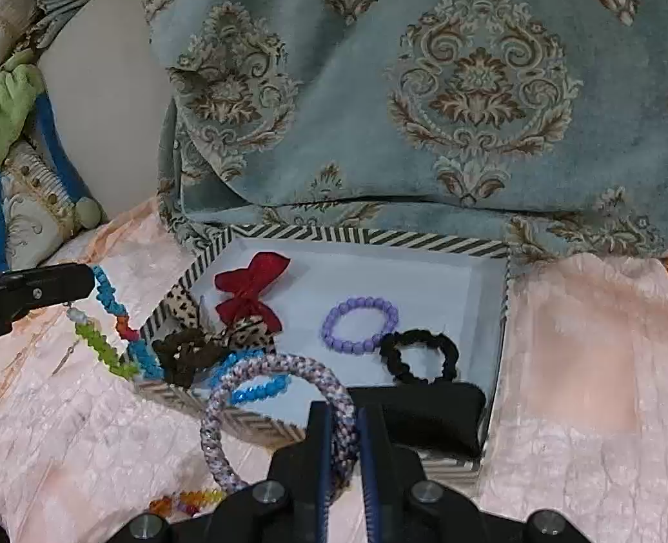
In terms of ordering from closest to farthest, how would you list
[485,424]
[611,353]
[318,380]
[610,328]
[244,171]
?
[318,380]
[485,424]
[611,353]
[610,328]
[244,171]

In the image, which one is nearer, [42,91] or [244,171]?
[244,171]

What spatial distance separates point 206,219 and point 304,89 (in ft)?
0.738

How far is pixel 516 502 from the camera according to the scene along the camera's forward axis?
20.1 cm

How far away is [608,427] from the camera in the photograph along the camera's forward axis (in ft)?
0.725

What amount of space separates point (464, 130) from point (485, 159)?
0.125ft

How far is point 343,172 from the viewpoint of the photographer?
0.454 metres

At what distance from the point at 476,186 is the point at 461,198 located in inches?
0.90

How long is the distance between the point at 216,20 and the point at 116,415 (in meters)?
0.443

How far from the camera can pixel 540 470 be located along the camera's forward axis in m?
0.213

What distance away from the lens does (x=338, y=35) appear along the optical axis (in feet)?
1.367

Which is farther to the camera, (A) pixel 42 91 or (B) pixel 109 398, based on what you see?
(A) pixel 42 91

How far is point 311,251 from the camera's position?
44.8 cm

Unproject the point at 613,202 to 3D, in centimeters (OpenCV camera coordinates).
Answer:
(29.3, -8.1, 33.7)

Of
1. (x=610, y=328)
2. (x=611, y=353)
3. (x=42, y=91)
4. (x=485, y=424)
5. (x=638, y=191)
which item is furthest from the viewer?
(x=42, y=91)

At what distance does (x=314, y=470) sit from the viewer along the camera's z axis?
8.8cm

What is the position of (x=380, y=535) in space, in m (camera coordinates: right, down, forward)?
(0.010, 0.055, 0.069)

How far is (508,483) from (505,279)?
0.598 feet

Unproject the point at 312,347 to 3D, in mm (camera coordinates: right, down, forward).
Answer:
(-19, 67, 343)

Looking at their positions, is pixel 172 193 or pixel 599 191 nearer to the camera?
pixel 599 191

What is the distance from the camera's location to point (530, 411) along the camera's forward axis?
0.251 meters

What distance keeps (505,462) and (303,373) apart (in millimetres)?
185

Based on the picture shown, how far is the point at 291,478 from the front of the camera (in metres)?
0.086
